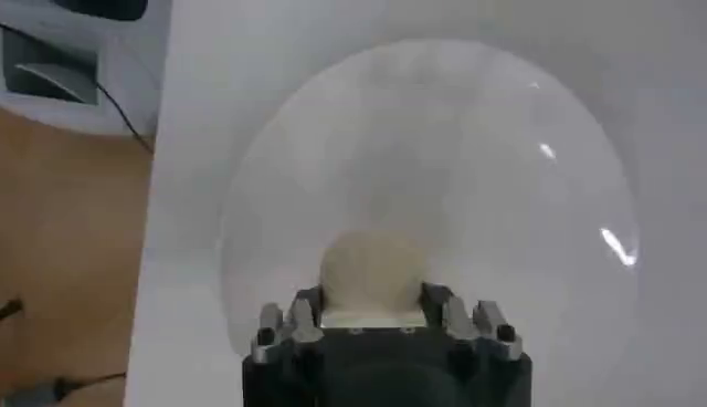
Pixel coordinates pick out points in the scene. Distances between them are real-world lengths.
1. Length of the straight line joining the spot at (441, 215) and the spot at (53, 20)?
86.0 cm
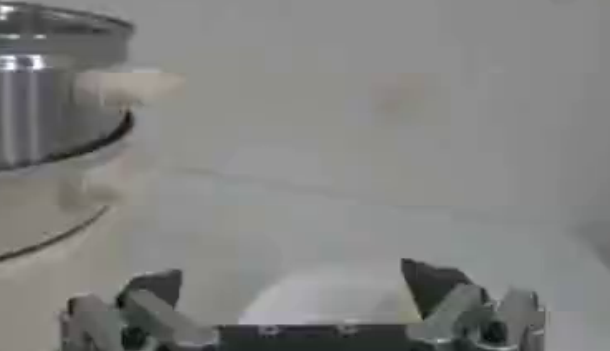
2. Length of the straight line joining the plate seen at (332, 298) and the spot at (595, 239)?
44.1 cm
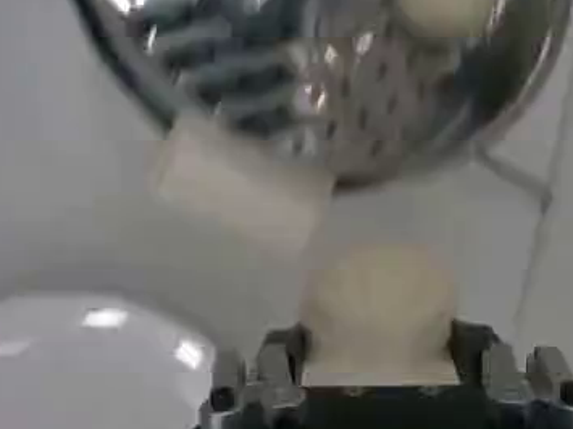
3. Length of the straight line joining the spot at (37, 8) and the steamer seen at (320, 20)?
24.0 cm
